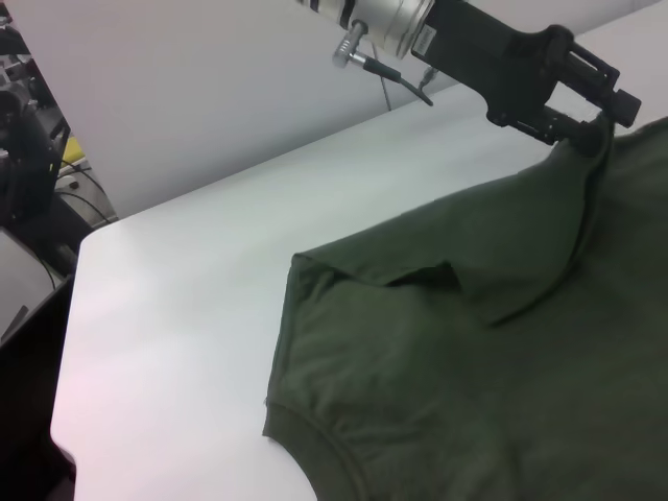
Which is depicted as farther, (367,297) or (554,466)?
(367,297)

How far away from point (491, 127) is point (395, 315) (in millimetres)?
329

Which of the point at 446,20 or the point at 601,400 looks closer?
the point at 601,400

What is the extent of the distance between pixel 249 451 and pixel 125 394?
0.141 m

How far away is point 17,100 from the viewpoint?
4.374 ft

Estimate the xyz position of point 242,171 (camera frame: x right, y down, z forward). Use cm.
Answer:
(-12.5, -10.3, 81.0)

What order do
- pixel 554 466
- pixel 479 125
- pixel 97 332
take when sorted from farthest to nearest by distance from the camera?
1. pixel 479 125
2. pixel 97 332
3. pixel 554 466

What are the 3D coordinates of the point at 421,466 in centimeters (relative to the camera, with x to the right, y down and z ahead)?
(4.1, 10.9, 32.5)

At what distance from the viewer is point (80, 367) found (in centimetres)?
52.3

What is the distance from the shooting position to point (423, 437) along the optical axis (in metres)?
0.341

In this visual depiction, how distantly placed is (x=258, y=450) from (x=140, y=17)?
541 mm

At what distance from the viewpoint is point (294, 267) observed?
21.07 inches

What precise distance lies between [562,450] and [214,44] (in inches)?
24.44

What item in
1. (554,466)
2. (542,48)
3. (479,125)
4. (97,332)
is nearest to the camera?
(554,466)

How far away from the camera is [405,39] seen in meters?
0.459

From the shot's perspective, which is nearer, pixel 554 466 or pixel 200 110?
pixel 554 466

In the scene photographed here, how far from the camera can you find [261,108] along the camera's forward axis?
2.672 ft

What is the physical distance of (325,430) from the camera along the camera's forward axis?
1.204 ft

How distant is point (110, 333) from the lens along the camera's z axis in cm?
55.8

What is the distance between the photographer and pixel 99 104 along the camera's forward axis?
75.3cm

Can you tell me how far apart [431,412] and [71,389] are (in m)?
0.299

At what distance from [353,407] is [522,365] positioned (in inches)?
3.99

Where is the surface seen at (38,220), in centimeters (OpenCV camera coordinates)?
(-73.3, -7.7, 155.0)
